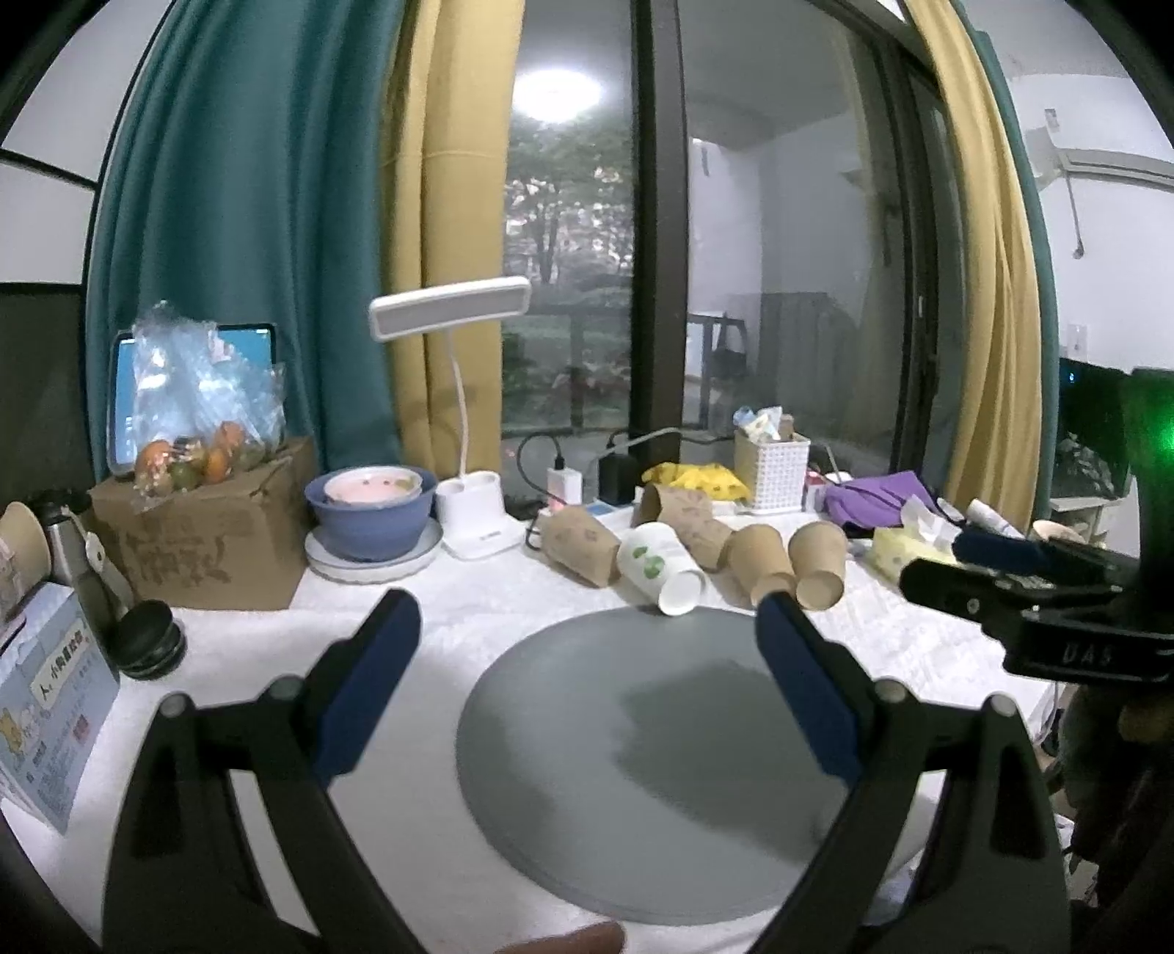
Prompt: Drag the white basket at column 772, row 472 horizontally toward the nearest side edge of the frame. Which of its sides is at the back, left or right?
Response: left

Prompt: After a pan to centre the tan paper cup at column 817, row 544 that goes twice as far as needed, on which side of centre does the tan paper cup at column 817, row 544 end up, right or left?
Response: left

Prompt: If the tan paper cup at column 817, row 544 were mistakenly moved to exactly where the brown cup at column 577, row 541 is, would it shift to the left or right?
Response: left

